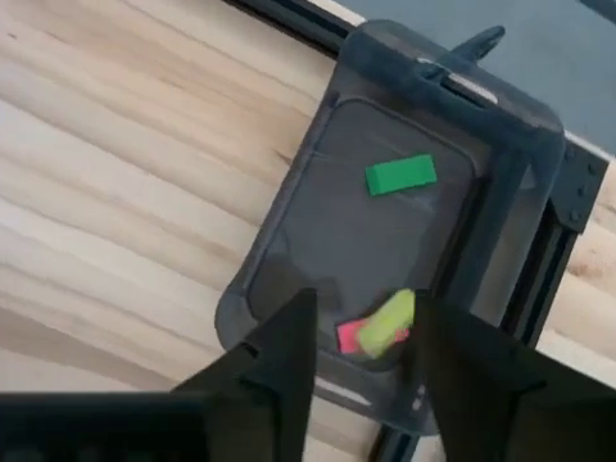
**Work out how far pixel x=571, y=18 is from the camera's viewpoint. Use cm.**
about 127.8 cm

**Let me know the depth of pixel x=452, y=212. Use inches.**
about 11.8 in

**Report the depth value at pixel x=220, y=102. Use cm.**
about 29.7 cm

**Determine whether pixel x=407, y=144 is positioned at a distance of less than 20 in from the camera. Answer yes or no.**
yes

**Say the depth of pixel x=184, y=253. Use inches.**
about 11.2 in

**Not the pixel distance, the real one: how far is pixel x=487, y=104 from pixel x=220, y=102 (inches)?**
about 7.1 in

